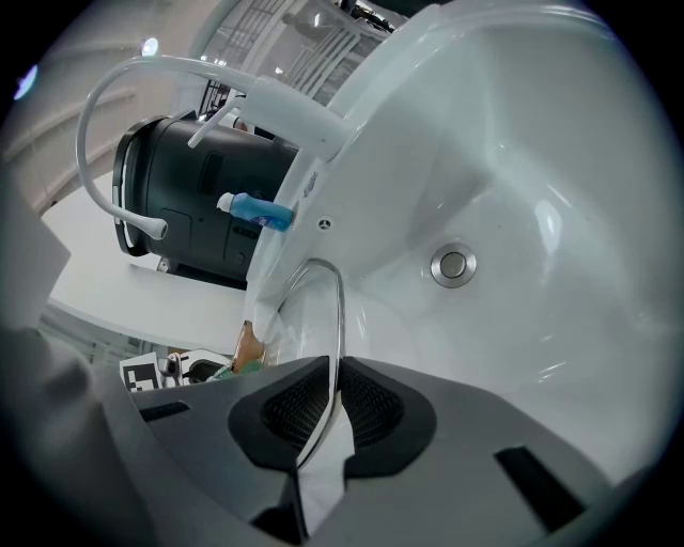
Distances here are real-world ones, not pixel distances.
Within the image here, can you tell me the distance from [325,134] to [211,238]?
21.18 inches

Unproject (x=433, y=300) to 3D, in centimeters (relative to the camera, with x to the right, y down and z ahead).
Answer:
(12.2, 3.3, 19.2)

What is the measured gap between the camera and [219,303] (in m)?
0.526

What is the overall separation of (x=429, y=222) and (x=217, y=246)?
2.061 feet

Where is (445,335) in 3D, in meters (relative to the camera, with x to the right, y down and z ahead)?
(0.129, 0.074, 0.170)

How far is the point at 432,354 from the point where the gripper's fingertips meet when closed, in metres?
0.147

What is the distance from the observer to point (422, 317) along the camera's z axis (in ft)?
0.642

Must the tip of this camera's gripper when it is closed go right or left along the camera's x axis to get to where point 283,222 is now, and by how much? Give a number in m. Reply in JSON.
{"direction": "left", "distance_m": 0.082}

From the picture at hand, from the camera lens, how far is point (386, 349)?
0.709 ft

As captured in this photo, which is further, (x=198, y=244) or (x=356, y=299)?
(x=198, y=244)

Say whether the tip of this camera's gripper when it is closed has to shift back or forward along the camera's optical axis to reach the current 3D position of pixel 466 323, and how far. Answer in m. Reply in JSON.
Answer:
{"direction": "forward", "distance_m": 0.049}

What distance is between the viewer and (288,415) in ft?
0.202

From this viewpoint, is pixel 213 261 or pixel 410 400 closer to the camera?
pixel 410 400

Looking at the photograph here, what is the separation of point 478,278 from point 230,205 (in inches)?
13.49

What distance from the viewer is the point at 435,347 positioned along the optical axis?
0.173 meters

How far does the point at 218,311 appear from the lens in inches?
20.10

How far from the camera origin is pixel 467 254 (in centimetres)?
16.7

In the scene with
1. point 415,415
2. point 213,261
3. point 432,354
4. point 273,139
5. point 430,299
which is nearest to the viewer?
point 415,415

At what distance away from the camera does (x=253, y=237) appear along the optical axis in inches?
20.36

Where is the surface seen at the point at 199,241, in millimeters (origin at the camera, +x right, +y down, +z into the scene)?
(-490, -117, 454)

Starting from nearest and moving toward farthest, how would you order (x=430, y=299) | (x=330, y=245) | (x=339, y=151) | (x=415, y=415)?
(x=415, y=415), (x=339, y=151), (x=430, y=299), (x=330, y=245)

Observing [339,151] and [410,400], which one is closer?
[410,400]

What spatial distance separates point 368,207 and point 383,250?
0.075 m

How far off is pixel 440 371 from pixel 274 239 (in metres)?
0.354

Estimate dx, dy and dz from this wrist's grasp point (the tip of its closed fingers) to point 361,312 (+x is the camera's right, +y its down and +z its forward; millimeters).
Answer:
(44, 8, 156)

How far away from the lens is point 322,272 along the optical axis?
0.281 metres

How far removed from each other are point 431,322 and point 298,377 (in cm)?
17.8
